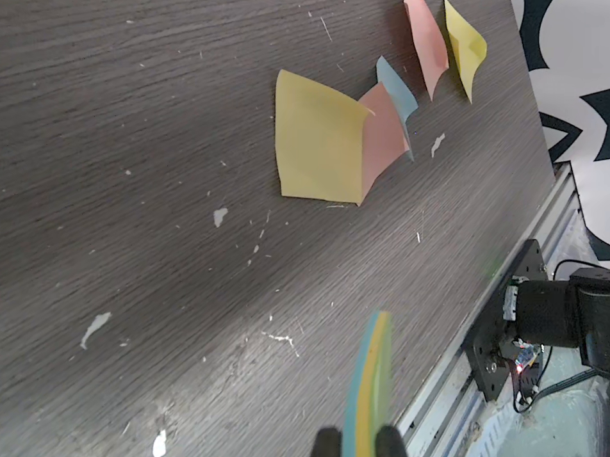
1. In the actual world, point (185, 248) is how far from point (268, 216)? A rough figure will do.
Approximately 54 millimeters.
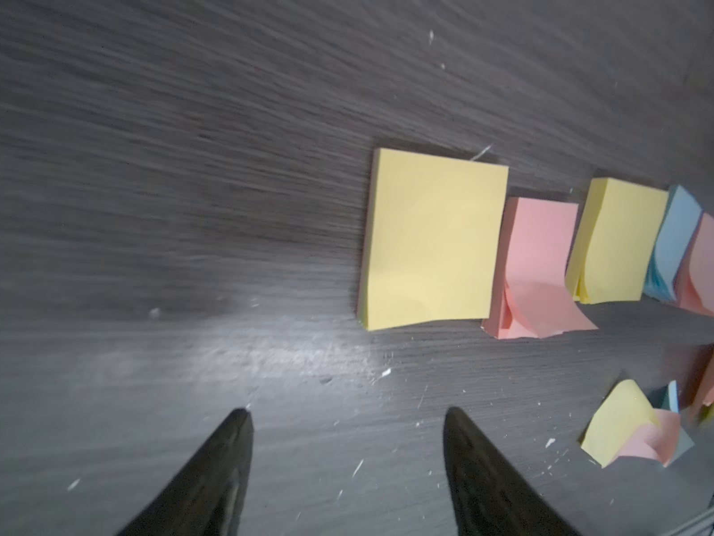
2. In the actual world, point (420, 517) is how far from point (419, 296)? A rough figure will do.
Approximately 159 millimeters.
